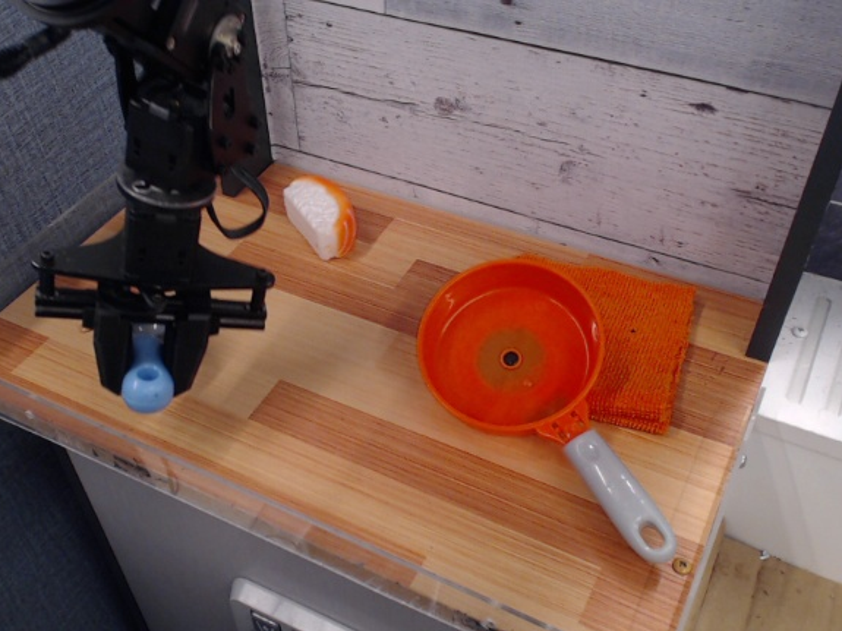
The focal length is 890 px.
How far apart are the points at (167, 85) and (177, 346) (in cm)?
12.1
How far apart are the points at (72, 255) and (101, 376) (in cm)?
5.9
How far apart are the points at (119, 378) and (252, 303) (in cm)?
7.0
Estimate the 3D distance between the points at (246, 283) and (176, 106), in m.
0.088
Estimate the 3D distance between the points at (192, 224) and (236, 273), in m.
0.040
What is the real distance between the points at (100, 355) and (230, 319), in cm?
6.0
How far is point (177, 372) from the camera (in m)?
0.416
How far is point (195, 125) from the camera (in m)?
0.337
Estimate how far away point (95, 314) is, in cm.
38.4
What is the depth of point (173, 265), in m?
0.380
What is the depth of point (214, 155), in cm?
34.7
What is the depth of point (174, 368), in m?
0.424
